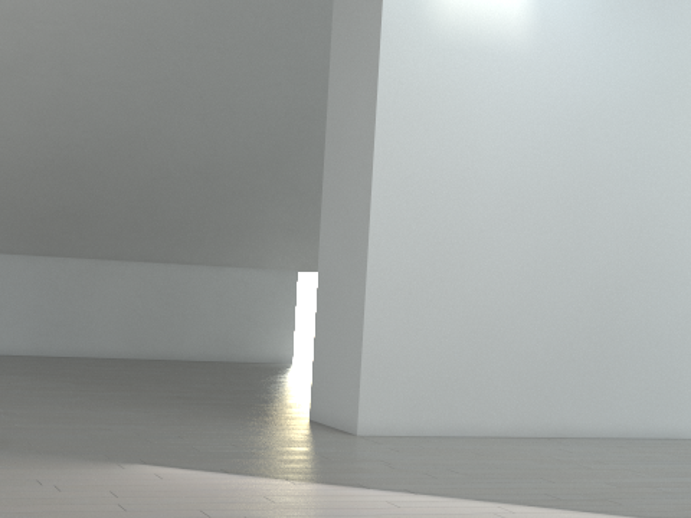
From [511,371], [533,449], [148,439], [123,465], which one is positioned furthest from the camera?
[511,371]

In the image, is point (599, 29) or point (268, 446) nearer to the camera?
point (268, 446)

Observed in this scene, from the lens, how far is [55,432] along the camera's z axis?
21.1 feet

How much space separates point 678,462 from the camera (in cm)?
683

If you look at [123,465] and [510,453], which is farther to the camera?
[510,453]

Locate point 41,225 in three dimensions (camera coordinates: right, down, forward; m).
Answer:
(-2.67, -0.30, 11.05)

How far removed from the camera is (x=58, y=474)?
17.0 ft

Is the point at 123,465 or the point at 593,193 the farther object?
the point at 593,193

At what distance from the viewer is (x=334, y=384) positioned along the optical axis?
24.3 ft

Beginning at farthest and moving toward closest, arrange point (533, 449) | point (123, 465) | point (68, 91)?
point (68, 91)
point (533, 449)
point (123, 465)

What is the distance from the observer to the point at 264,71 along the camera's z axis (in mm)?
10045

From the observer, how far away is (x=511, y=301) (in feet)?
24.6

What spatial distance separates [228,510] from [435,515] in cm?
79

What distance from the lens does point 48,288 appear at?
11441 mm

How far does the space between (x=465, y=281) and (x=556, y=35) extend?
155 centimetres

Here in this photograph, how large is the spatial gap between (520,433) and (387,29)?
96.7 inches

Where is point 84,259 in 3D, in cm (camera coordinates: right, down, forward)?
(-239, 1, 1158)

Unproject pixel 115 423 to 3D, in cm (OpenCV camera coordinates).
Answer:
(-126, 91, 693)

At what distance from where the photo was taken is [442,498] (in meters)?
5.20

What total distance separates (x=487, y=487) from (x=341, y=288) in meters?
2.10

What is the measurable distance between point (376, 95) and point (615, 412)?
95.6 inches

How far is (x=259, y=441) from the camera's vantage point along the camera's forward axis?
260 inches

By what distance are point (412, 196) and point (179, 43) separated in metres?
3.16
